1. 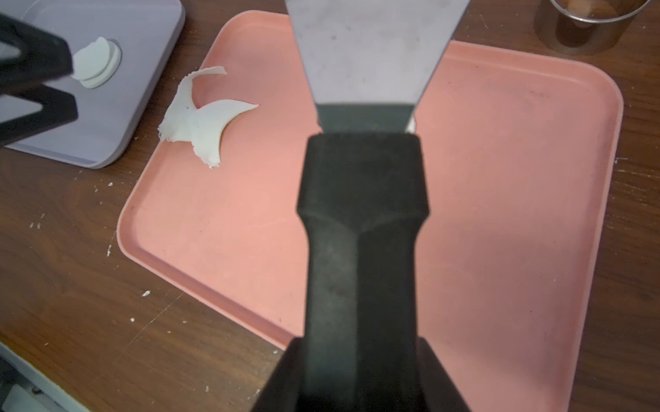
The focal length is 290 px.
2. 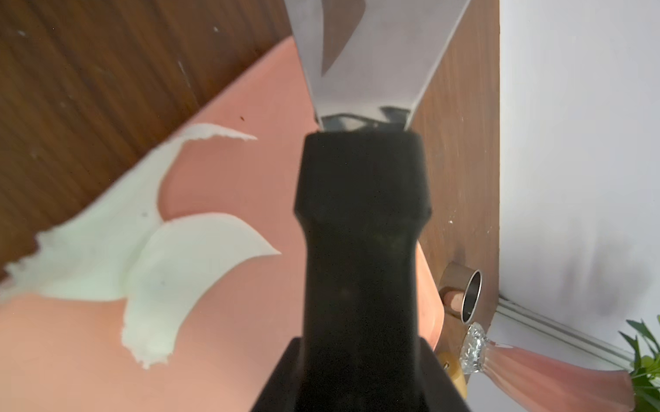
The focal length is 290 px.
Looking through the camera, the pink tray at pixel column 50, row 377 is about 12.3 cm away.
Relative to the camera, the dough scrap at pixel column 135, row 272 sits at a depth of 13.4 cm.
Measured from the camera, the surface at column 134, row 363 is 14.6 cm away.
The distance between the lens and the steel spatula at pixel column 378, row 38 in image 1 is 6.2 cm.
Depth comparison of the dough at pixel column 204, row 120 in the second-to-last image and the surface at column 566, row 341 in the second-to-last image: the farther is the dough at pixel column 204, row 120 in the second-to-last image.
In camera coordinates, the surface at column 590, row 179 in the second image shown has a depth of 46.4 cm.
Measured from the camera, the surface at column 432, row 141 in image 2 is 33.8 cm away.
